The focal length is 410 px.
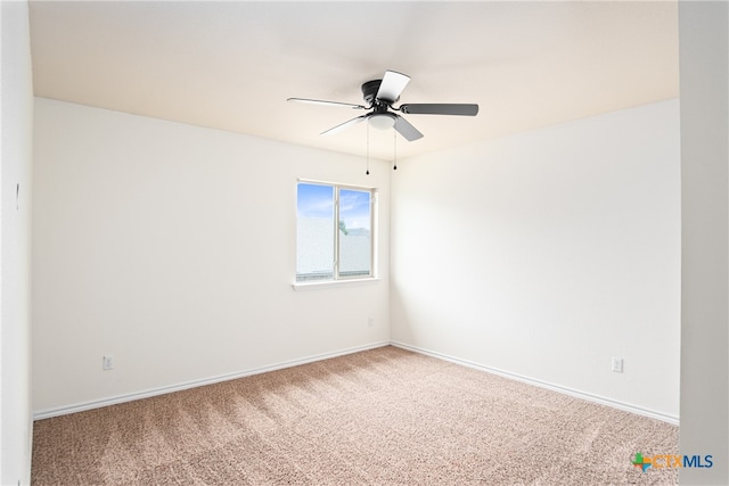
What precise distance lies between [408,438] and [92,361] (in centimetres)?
251

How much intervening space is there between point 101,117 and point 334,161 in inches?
90.6

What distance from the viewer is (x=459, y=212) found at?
4.46 meters

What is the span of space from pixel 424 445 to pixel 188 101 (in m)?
2.97

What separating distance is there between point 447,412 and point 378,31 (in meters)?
2.69

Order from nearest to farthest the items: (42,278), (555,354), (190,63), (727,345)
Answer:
(727,345) < (190,63) < (42,278) < (555,354)

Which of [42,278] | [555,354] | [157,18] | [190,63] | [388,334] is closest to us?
[157,18]

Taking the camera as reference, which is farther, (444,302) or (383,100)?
(444,302)

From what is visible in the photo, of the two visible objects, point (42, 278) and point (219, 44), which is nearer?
point (219, 44)

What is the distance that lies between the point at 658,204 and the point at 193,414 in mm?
3868

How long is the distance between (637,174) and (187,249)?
3810 mm

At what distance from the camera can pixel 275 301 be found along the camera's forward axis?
422 centimetres

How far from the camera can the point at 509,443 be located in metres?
2.66

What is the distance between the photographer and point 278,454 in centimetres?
251

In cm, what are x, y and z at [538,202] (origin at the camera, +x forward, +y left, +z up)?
(378, -162, 38)

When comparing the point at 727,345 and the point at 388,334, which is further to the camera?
the point at 388,334

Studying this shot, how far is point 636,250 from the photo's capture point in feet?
10.4

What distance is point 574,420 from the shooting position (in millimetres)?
3016

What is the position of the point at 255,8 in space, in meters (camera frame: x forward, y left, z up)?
(1.84, 0.49, 1.07)

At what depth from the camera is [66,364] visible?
3.08m

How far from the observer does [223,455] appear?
249 centimetres

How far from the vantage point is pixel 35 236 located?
2.95 m

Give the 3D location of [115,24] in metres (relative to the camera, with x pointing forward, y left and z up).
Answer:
(1.98, 1.21, 1.07)
